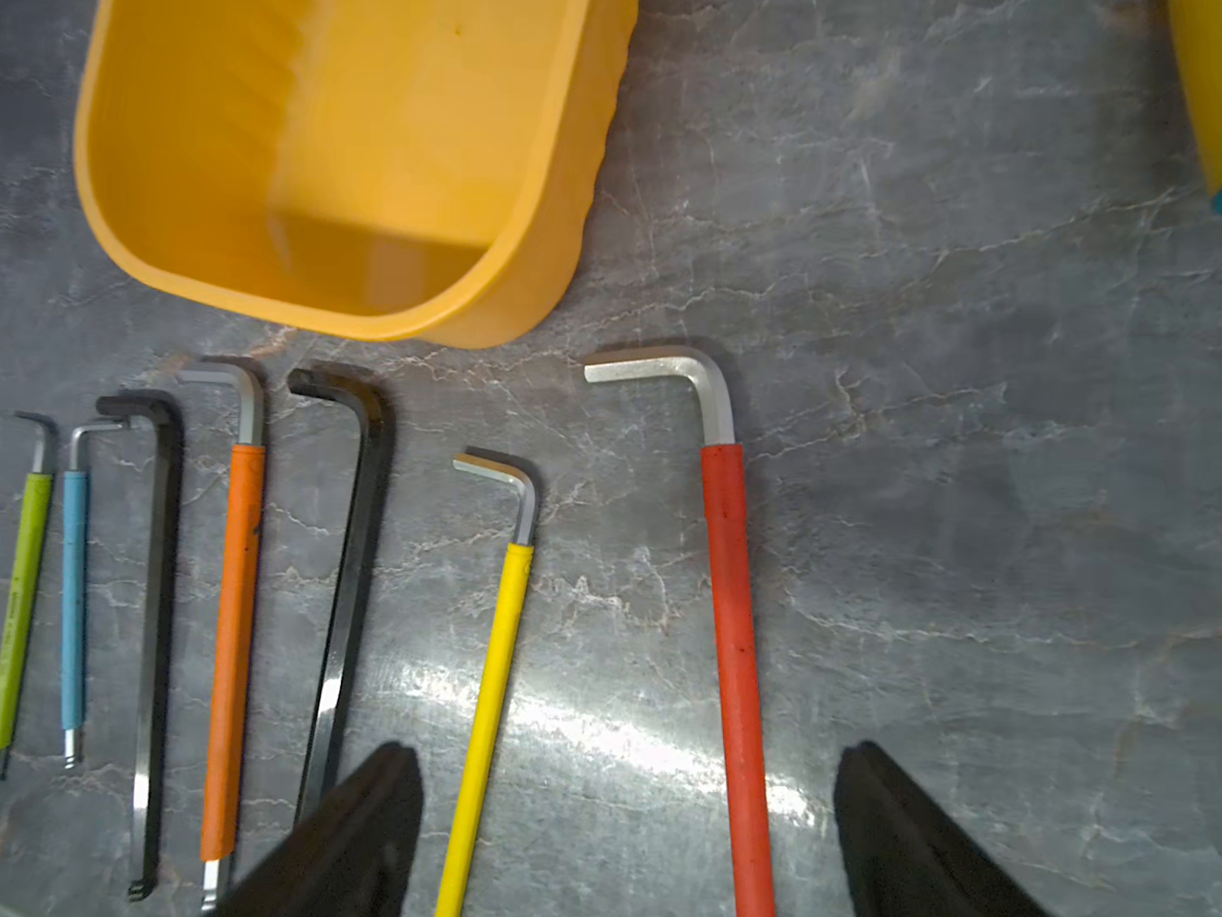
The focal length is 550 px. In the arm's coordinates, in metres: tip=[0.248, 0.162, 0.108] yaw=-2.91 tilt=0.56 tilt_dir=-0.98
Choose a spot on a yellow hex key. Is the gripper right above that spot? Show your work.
Yellow hex key: at (517, 563)
Where the gripper would land: (682, 642)
Error right in the picture ≈ -0.059 m
Error up in the picture ≈ 0.025 m
Picture right, in the arm's axes = (cos(yaw), sin(yaw)) = (cos(-2.91), sin(-2.91)) = (-0.973, -0.230)
Picture up, in the arm's axes = (-sin(yaw), cos(yaw)) = (0.230, -0.973)
Move = error right · picture right + error up · picture up = -0.059 · (-0.973, -0.230) + 0.025 · (0.230, -0.973) = (0.063, -0.011) m
Target = tip + move = (0.248, 0.162) + (0.063, -0.011) = (0.311, 0.151) m
Length of the move = √(0.063² + (-0.011)²) = 0.064 m
Lined up (within 0.02 m)? 0.064 ≥ 0.02, so no
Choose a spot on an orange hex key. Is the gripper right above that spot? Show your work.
Orange hex key: at (246, 481)
Where the gripper would land: (682, 642)
Error right in the picture ≈ -0.178 m
Error up in the picture ≈ 0.052 m
Picture right, in the arm's axes = (cos(yaw), sin(yaw)) = (cos(-2.91), sin(-2.91)) = (-0.973, -0.230)
Picture up, in the arm's axes = (-sin(yaw), cos(yaw)) = (0.230, -0.973)
Move = error right · picture right + error up · picture up = -0.178 · (-0.973, -0.230) + 0.052 · (0.230, -0.973) = (0.185, -0.010) m
Target = tip + move = (0.248, 0.162) + (0.185, -0.010) = (0.433, 0.152) m
Length of the move = √(0.185² + (-0.010)²) = 0.185 m
Lined up (within 0.02 m)? 0.185 ≥ 0.02, so no
